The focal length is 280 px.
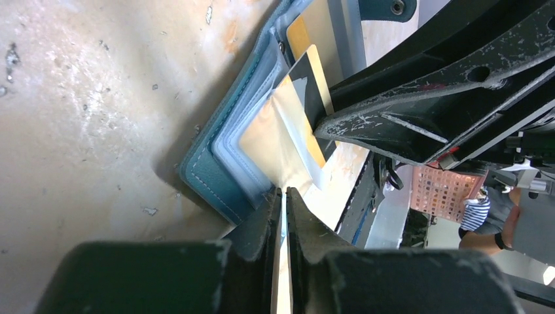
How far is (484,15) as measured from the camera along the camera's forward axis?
136mm

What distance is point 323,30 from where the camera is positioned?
0.156 meters

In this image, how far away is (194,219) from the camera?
111 millimetres

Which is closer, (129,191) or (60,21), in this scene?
(60,21)

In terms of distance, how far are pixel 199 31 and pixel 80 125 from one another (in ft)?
0.166

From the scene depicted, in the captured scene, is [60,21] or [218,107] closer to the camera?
[60,21]

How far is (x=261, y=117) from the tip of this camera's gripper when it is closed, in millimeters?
49

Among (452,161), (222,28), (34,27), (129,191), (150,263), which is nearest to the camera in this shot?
(150,263)

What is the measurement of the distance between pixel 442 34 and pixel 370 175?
245 millimetres

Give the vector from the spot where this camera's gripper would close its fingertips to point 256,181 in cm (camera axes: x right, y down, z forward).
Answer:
(-1.1, -0.9, -2.5)

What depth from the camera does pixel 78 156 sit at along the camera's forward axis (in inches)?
2.83

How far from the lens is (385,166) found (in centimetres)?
39.7

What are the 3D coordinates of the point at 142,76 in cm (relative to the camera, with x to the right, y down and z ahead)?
(-4.1, -2.4, 8.3)

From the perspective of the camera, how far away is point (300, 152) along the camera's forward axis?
5.77 inches

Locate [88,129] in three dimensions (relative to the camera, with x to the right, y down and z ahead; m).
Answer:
(-0.051, -0.007, 0.073)

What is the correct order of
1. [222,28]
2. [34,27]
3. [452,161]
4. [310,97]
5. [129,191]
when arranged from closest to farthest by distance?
[34,27] → [129,191] → [222,28] → [310,97] → [452,161]

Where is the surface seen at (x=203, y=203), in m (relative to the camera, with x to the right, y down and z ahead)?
(-0.032, 0.019, 0.114)

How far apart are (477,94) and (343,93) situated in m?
0.070

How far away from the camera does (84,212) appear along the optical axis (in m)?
0.075

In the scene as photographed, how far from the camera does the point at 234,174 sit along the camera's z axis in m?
0.112

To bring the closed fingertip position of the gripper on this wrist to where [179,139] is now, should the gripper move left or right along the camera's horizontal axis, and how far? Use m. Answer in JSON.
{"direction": "left", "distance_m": 0.036}

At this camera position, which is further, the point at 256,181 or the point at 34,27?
the point at 256,181

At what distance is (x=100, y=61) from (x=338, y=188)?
223mm

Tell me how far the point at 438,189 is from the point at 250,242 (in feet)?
2.903

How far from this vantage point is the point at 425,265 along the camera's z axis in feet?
0.102

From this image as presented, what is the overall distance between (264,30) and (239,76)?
0.026m

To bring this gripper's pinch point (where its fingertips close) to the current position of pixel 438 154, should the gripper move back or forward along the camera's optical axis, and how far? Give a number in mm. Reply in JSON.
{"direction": "forward", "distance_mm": 23}
